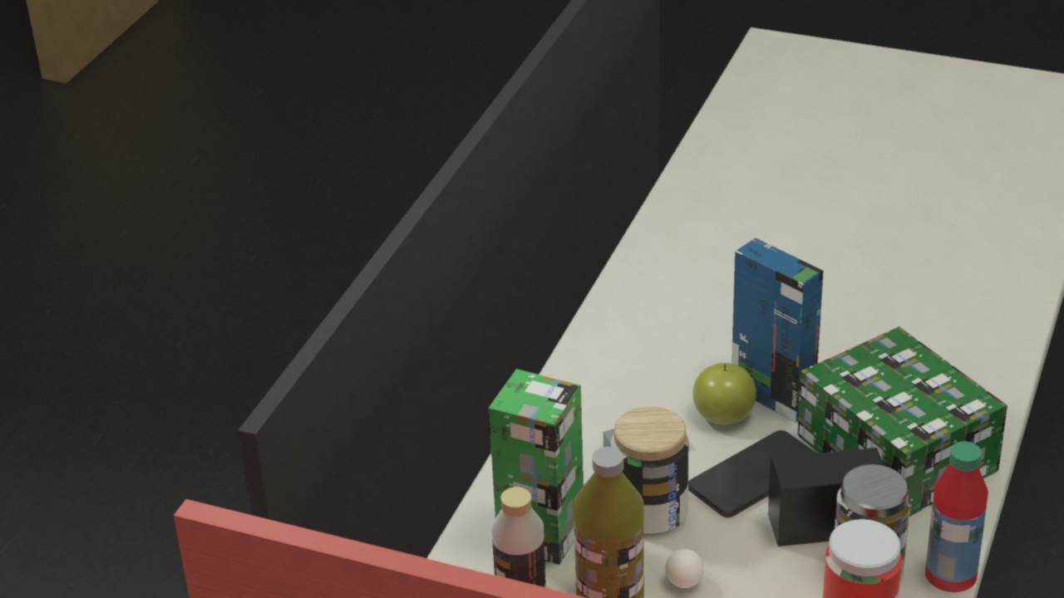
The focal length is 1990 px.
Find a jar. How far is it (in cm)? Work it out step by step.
Pixel: (862, 561)
Edges: (825, 558), (901, 558)
Span in pixels = 901 - 825 = 76 px
Physical span ≈ 7.2 cm
Distance from the camera = focal length × physical span / span in pixels = 1990 × 7.2 / 76 = 188.5 cm
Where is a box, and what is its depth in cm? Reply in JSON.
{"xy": [775, 322], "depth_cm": 222.0}
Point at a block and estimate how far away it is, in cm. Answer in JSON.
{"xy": [810, 492], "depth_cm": 206.8}
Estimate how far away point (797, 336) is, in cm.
220.4
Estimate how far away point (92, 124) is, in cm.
447.3
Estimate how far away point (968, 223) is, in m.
2.589
